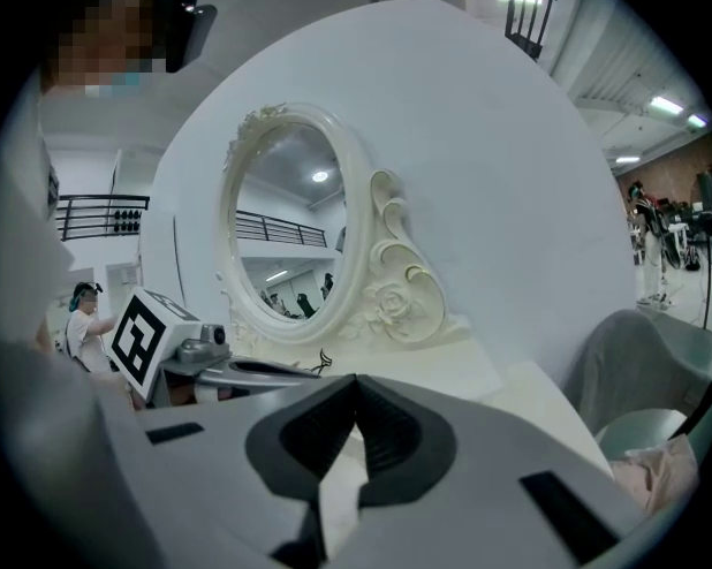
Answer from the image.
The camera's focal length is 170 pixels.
<question>The point at [386, 186] is it farther from camera than the point at [264, 370]? Return a boolean.</question>
<answer>true</answer>
<question>The point at [438, 386] is it farther from camera than the point at [373, 265]? Return a boolean.</question>
<answer>false</answer>
<question>The point at [444, 239] is it farther from camera than the point at [213, 281]? Return a boolean.</question>
<answer>false</answer>
<question>What is the distance between the point at [444, 239] and the point at [438, 386], measured point to point?</question>
<answer>about 24.1cm</answer>
<question>Give me the range from the camera to the point at [501, 373].</question>
<answer>about 24.4cm</answer>
<question>Estimate the true distance between the point at [501, 373] and the point at [373, 265].</question>
<answer>about 32.0cm</answer>
